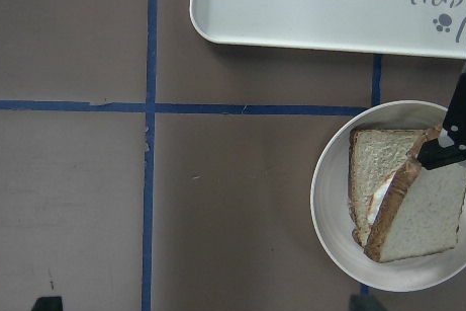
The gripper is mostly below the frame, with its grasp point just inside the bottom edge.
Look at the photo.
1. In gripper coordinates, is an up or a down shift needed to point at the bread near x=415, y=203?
The gripper should go down.
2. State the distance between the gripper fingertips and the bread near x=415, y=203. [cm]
I'd put it at 38 centimeters.
